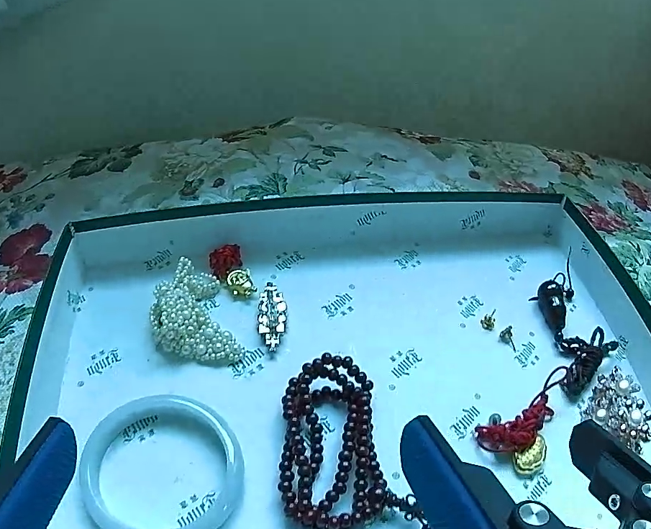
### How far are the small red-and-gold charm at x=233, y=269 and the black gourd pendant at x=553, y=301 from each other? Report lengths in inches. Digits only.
7.5

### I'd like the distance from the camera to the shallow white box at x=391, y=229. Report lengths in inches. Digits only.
10.7

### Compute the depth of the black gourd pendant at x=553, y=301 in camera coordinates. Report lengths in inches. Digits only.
9.4

